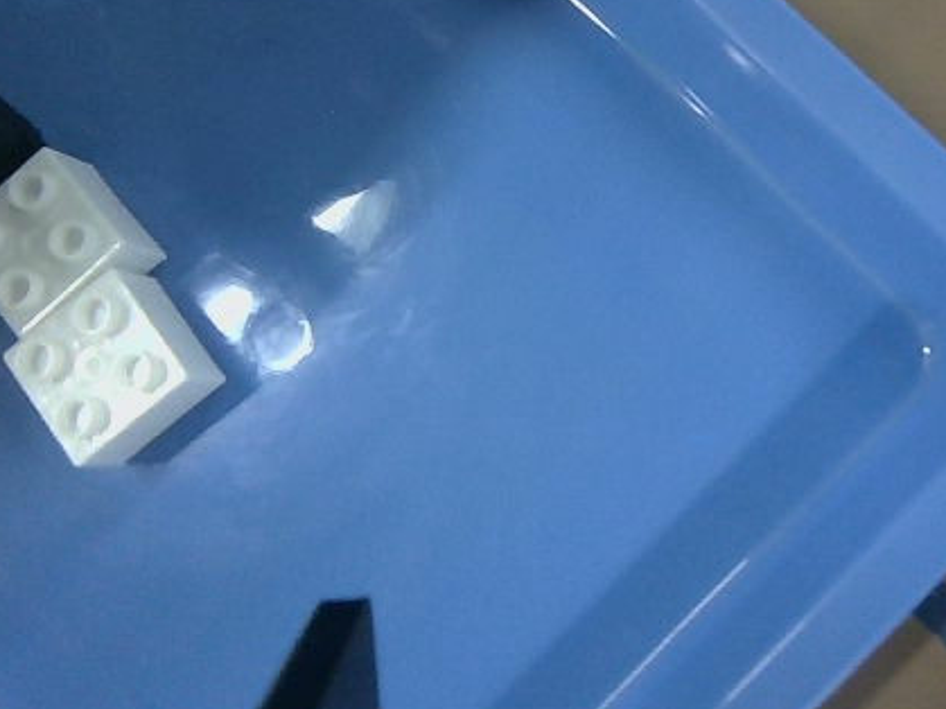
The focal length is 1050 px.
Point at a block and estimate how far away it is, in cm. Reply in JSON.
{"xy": [111, 366], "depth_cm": 23.0}
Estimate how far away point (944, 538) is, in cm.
20.2
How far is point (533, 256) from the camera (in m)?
0.247
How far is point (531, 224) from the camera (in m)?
0.249
